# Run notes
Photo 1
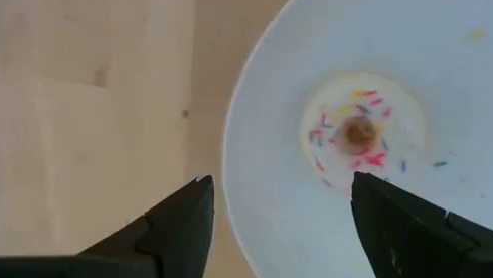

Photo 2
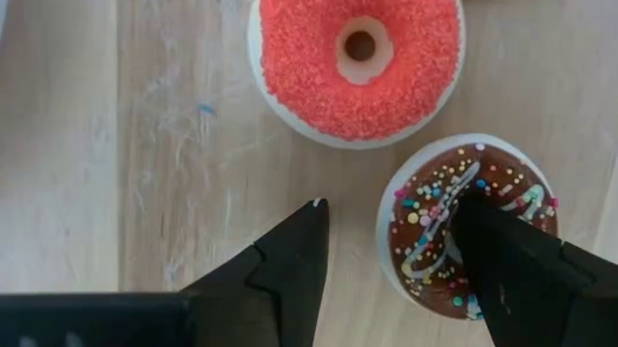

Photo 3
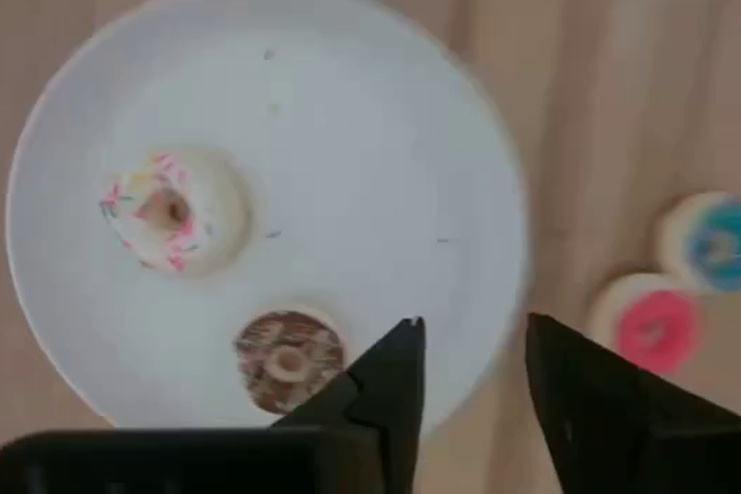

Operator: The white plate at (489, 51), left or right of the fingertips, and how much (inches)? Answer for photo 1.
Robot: 3.0 in to the right, approximately.
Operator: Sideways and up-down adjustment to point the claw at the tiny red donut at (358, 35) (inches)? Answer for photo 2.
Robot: 0.4 in to the left and 1.9 in up in the tool frame.
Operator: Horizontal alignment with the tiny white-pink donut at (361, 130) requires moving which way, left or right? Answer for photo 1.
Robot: Right!
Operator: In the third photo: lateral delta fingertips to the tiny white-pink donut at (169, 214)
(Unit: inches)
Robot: 4.4 in to the left, approximately.
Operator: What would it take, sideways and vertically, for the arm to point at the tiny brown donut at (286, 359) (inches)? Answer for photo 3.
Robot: Shift it 2.7 in to the left and 2.0 in down.
